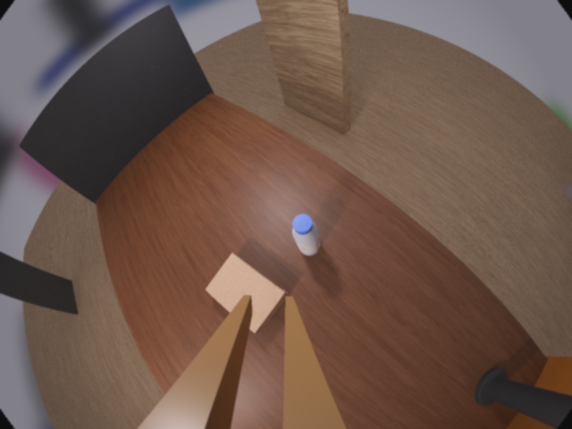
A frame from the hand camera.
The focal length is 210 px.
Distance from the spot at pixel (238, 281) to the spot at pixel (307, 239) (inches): 6.3
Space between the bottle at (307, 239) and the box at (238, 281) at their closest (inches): 3.2
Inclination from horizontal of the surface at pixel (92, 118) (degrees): 90
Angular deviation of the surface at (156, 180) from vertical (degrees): 90
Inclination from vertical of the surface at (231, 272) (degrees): 90
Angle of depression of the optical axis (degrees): 62
